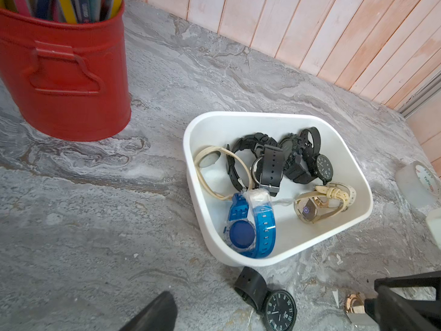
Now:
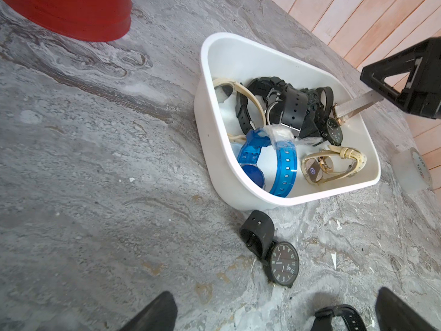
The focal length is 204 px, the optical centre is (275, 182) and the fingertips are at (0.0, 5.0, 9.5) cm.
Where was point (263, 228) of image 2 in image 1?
[253, 285]
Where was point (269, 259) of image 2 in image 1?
[264, 310]
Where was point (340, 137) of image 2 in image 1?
[330, 172]
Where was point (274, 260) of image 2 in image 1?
[269, 310]
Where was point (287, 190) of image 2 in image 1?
[270, 248]
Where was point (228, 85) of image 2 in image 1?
[216, 151]
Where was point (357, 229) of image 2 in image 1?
[360, 259]
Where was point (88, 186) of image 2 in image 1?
[100, 269]
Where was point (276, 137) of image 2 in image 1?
[253, 203]
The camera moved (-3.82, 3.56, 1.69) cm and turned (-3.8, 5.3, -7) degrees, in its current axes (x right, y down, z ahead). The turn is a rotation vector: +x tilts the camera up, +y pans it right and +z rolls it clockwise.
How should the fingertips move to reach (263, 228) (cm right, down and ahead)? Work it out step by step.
In image 1: (253, 285)
Lens distortion: small
Without the rotation = (253, 285) rotated by (3.8, -5.3, 7) degrees = (223, 266)
Parallax in x = 223 − 263 = -40 px
Pixels from centre = 223 − 275 = -52 px
Depth = (focal length × move right − pixels from centre × move ahead) ÷ parallax = (204 × (-3.82) − (-52) × 1.69) ÷ (-40) = (-779.28 − (-87.88)) ÷ (-40) = -691.4 ÷ (-40) = 17.3 cm
Right of the camera ≈ -1.0 cm
Down from the camera ≈ 3.6 cm
Offset = (right, down, depth) − fingertips = (-1.0, 3.6, 17.3) − (0.0, 5.0, 9.5) = (-1.0, -1.4, 7.8) cm
Between the fingers? no
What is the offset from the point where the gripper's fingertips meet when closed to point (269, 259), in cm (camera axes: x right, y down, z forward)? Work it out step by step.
In image 1: (264, 310)
Lens distortion: small
Without the rotation = (264, 310) rotated by (3.8, -5.3, 7) degrees = (231, 290)
Parallax in x = 231 − 269 = -38 px
Pixels from centre = 231 − 275 = -44 px
Depth = (focal length × move right − pixels from centre × move ahead) ÷ parallax = (204 × (-3.82) − (-44) × 1.69) ÷ (-38) = (-779.28 − (-74.36)) ÷ (-38) = -704.92 ÷ (-38) = 18.6 cm
Right of the camera ≈ -0.6 cm
Down from the camera ≈ 6.5 cm
Offset = (right, down, depth) − fingertips = (-0.6, 6.5, 18.6) − (0.0, 5.0, 9.5) = (-0.6, 1.5, 9.1) cm
Between the fingers? no
